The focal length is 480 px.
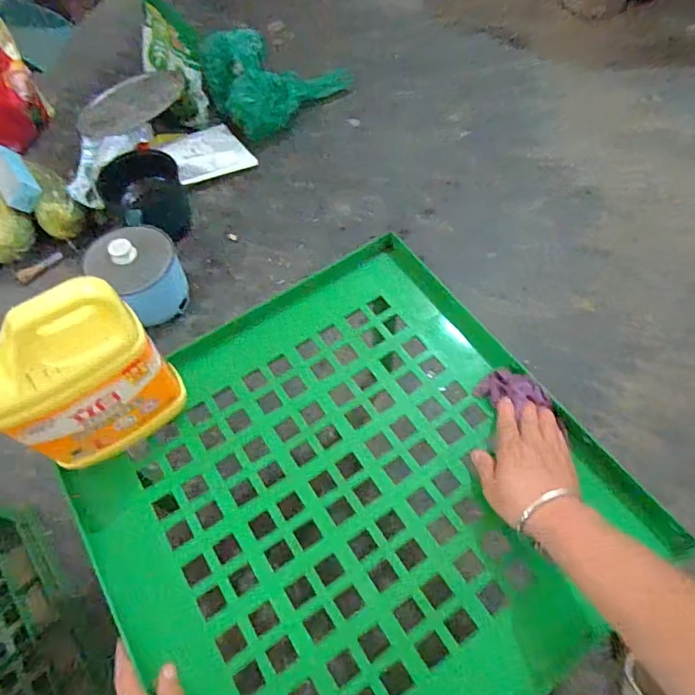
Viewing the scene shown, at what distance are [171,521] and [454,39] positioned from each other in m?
1.45

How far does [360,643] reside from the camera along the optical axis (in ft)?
1.48

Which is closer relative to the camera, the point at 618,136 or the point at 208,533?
the point at 208,533

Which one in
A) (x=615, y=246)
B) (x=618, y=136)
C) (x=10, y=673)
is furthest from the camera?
(x=618, y=136)

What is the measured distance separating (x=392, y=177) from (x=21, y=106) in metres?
0.93

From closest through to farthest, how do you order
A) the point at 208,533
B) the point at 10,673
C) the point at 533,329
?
the point at 208,533
the point at 10,673
the point at 533,329

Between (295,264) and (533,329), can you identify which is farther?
(295,264)

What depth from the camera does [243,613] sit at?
46.6cm

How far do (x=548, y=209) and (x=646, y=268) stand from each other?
9.39 inches

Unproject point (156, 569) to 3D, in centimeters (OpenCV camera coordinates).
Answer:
(-18.9, 22.0, 47.9)

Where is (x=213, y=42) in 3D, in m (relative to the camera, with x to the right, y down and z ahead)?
(-0.352, -0.802, 1.274)

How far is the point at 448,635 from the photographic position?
0.46 meters

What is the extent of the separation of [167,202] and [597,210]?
3.158 ft

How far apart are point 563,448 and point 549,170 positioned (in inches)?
33.14

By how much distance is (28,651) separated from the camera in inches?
28.38

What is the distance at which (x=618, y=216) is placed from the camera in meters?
1.09

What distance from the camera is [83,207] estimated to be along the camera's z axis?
3.480 ft

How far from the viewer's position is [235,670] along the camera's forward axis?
17.33 inches

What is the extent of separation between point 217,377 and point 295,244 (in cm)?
58.1

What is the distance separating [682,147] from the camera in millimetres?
1287

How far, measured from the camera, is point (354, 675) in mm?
440

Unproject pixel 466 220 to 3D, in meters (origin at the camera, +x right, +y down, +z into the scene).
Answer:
(0.271, -0.290, 1.106)

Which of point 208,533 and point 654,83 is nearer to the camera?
point 208,533
